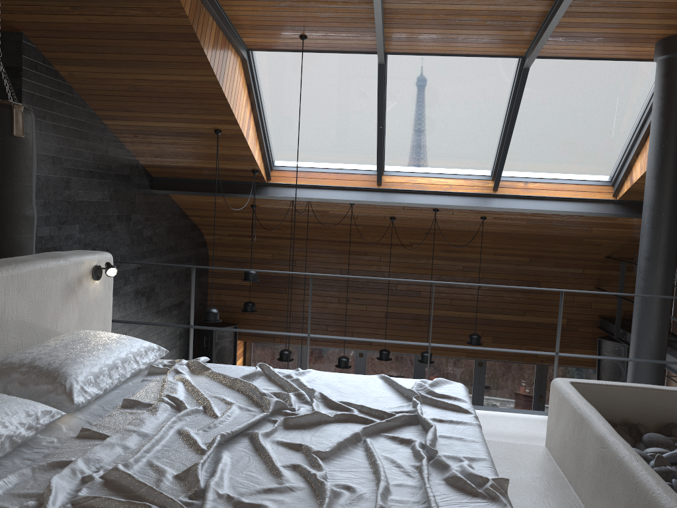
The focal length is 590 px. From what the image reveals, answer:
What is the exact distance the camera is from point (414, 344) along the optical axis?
14.5ft

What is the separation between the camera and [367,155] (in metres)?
6.68

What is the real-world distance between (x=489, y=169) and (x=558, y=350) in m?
2.88

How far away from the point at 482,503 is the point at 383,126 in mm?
4971

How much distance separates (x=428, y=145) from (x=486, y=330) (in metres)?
3.61

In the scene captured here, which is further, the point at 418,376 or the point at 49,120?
the point at 418,376

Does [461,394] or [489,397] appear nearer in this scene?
[461,394]

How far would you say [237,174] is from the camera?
672 cm

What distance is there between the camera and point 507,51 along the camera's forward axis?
5.24 meters

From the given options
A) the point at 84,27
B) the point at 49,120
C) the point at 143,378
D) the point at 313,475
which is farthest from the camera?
the point at 49,120

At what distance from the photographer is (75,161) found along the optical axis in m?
5.32

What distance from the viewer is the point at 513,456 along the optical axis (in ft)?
9.83

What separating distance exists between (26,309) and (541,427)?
324cm

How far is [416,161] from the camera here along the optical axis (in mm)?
6673

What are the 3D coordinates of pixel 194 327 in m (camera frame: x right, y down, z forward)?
(-1.13, 0.59, 4.58)

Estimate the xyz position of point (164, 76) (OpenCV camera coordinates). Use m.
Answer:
(-1.45, -1.47, 4.89)

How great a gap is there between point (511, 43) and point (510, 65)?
1.60 feet

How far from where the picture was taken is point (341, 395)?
8.21 feet

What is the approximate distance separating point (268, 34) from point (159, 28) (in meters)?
1.18

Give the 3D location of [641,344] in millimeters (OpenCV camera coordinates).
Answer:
(2559, 778, 4949)

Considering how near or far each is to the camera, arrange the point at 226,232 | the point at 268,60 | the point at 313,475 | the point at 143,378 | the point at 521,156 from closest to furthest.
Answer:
the point at 313,475 < the point at 143,378 < the point at 268,60 < the point at 521,156 < the point at 226,232

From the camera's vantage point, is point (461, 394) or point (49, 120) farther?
point (49, 120)

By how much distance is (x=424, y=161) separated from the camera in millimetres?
6665
